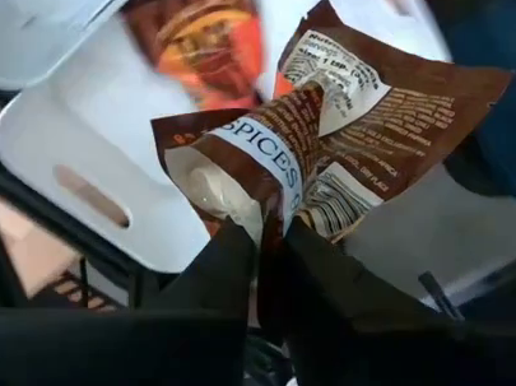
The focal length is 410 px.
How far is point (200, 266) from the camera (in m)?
0.075
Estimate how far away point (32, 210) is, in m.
0.267
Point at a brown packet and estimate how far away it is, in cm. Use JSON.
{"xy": [325, 153], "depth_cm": 12.5}
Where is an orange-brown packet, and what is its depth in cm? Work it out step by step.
Pixel: (191, 17)
Edges: (142, 48), (259, 23)
Size in the image = sqrt((259 - 142)**2 + (48 - 23)**2) = 120 px
True size ~ 7.2 cm
Depth = focal length * true size / size in the image = 410 * 7.2 / 120 = 24.6 cm
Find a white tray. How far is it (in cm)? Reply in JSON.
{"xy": [73, 125], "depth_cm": 26.7}
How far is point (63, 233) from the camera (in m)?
0.269
